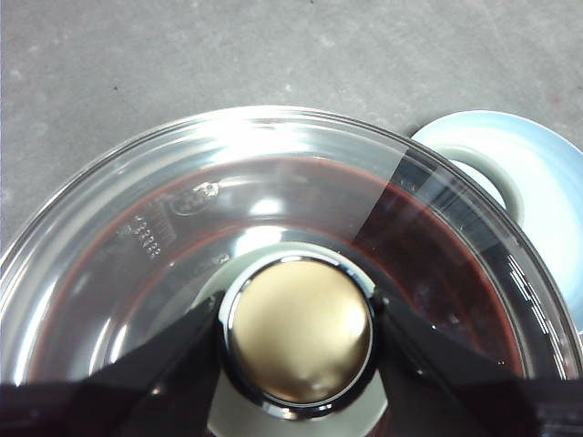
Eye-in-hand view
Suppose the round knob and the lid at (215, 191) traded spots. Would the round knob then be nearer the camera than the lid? No
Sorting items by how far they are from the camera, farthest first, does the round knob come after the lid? Yes
